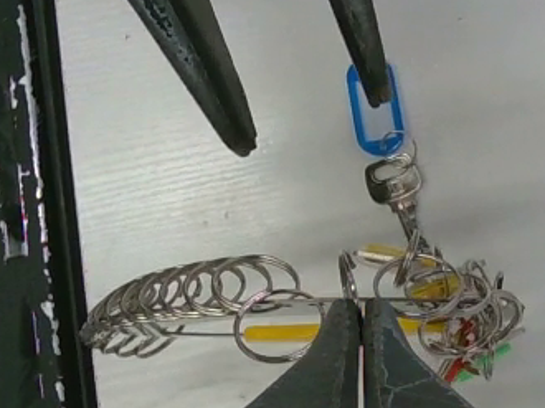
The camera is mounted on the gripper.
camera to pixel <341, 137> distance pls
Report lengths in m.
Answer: Depth: 0.298 meters.
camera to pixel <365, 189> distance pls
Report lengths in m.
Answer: Depth: 0.291 meters.
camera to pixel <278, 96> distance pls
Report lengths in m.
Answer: Depth: 0.306 meters.
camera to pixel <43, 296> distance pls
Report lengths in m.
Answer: Depth: 0.306 meters.
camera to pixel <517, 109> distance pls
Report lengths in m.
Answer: Depth: 0.286 meters.
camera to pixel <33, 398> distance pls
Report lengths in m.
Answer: Depth: 0.297 meters.
